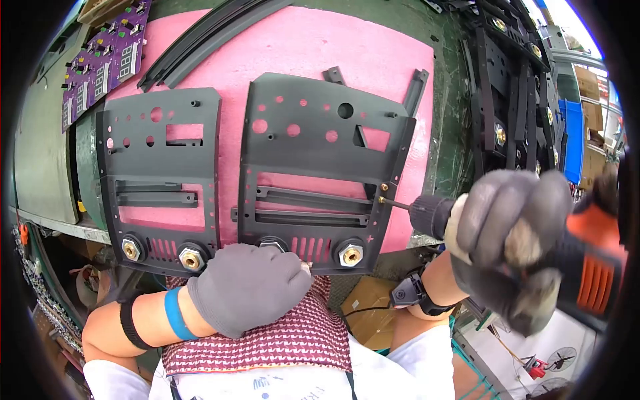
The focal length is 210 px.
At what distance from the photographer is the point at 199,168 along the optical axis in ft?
0.529

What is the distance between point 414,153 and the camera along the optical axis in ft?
0.714

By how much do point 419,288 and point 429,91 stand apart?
24.2 cm

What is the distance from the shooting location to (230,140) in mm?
172

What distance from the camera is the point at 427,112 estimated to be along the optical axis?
0.205m

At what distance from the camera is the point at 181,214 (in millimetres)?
184

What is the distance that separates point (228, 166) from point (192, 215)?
6.9 centimetres

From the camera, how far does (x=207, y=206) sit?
0.175 m

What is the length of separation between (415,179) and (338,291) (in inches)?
47.48

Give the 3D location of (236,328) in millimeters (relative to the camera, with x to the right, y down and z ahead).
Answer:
(-69, 108, 135)

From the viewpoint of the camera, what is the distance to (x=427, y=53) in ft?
0.586

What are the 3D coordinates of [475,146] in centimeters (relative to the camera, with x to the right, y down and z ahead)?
(21.1, -7.2, 21.1)

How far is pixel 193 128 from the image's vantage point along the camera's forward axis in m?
0.159

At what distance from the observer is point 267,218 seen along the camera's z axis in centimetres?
20.1

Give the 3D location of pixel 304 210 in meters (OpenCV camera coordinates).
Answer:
(-0.016, 0.011, 0.209)
